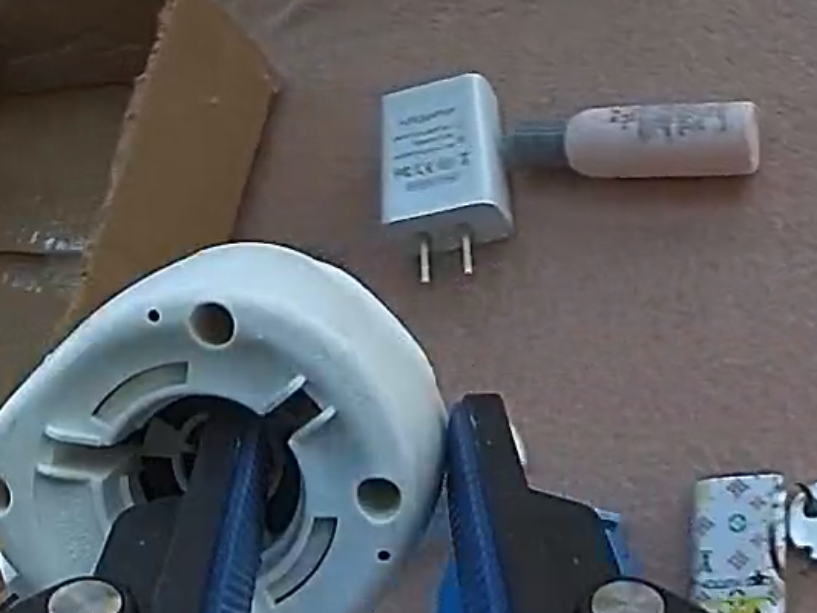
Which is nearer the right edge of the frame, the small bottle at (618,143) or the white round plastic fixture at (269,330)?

the small bottle

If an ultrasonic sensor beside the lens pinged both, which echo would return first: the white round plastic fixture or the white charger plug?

the white round plastic fixture

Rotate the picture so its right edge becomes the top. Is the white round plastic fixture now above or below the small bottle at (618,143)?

below

